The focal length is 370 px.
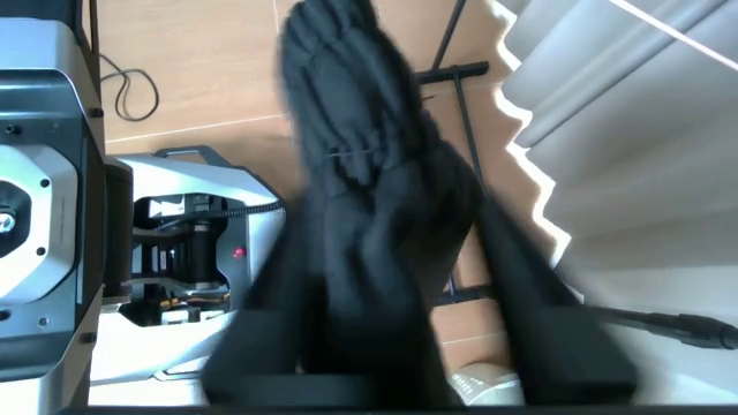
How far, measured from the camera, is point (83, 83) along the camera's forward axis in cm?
38.0

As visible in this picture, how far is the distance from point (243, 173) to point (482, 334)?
2.925 ft

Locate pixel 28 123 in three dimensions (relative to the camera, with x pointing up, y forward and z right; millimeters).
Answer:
(87, 366, -339)

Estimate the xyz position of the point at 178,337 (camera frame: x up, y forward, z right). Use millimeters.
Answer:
(-329, 949, -483)

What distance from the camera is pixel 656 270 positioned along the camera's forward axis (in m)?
0.795

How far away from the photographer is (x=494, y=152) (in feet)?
4.218

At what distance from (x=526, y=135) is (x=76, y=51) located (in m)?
1.167

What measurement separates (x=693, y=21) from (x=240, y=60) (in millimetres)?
1238

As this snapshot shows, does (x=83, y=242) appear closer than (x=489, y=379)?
Yes

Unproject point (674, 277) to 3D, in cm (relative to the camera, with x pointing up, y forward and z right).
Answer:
(-14.2, 76.7, 65.4)

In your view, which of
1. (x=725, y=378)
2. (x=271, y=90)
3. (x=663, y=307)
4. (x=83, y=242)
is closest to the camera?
(x=83, y=242)

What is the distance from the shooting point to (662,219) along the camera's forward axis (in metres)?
0.822

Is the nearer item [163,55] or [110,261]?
[110,261]

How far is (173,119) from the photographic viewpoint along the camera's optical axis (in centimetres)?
127.0

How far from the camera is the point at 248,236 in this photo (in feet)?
3.249

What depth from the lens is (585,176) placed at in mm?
1020

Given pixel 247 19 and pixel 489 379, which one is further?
pixel 247 19

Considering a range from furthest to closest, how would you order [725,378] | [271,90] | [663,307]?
1. [271,90]
2. [663,307]
3. [725,378]

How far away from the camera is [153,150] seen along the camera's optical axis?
1256mm

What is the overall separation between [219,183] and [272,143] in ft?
1.037

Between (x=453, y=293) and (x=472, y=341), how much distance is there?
16.8cm

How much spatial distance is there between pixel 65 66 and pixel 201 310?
774 millimetres

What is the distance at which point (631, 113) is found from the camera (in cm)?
80.7
